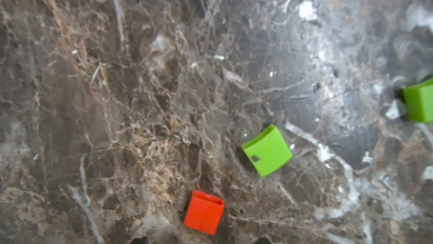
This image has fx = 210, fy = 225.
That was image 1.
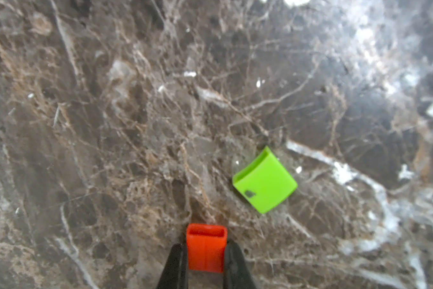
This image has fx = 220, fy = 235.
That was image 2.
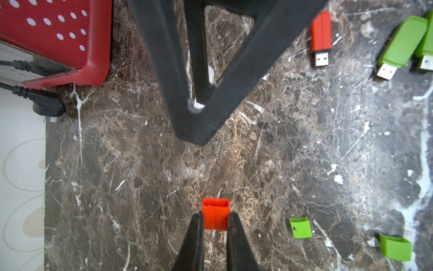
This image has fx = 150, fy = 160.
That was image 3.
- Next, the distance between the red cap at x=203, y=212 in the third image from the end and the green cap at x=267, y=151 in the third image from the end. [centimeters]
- 4.4 centimetres.
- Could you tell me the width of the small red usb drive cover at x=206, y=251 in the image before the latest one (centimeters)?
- 1.6 centimetres.
